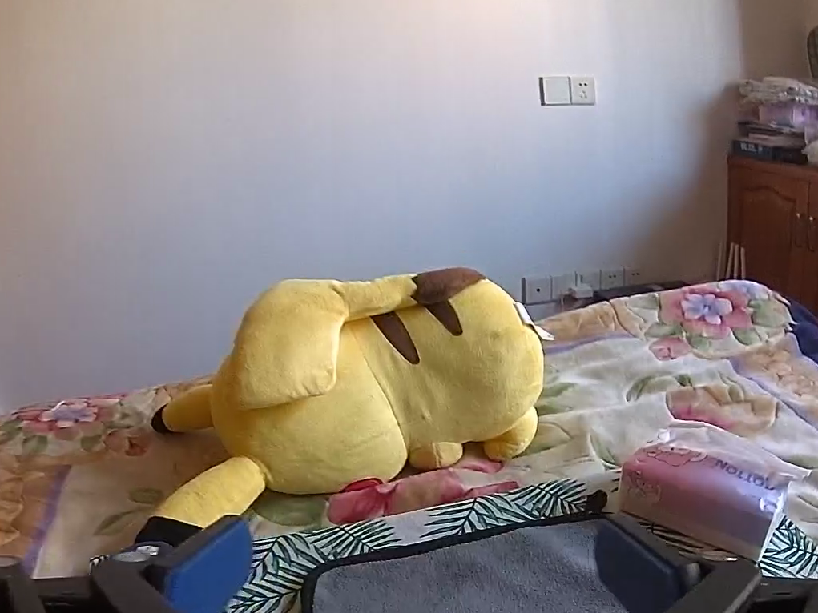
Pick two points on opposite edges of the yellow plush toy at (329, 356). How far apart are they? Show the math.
Physical size ≈ 21.5 cm
Endpoints: (313, 280), (357, 479)
Size in the image = √((357 - 313)² + (479 - 280)²) = 204 px
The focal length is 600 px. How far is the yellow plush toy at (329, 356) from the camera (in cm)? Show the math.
Depth = focal length · physical size / size in the image = 600 · 21.5 / 204 = 63.2 cm
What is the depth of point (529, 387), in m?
0.666
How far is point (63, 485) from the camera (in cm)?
62.8
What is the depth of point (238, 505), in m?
0.565
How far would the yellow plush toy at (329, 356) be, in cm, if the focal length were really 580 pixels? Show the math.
Depth = focal length · physical size / size in the image = 580 · 21.5 / 204 = 61.1 cm
